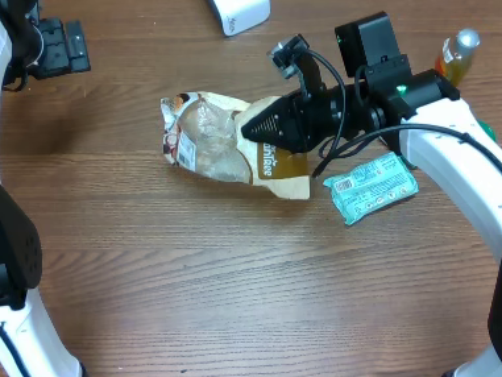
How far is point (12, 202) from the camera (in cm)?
50.2
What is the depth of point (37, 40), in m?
0.71
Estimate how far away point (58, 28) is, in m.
0.75
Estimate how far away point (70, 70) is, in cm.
76.7
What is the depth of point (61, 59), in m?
0.75
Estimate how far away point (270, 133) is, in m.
0.78
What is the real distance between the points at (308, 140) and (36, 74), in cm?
34.9
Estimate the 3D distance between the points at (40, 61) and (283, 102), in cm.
30.3
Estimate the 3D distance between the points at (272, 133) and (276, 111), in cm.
5.4
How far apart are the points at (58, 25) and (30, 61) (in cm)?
6.5
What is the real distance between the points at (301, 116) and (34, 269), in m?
0.34
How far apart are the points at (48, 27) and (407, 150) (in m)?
0.46
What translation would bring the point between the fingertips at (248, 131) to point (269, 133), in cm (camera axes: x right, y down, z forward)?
2.7, 0.4, -0.6
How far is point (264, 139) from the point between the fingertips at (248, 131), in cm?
3.0
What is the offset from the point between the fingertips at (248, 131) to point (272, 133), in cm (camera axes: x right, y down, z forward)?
3.1, 0.4, -0.8
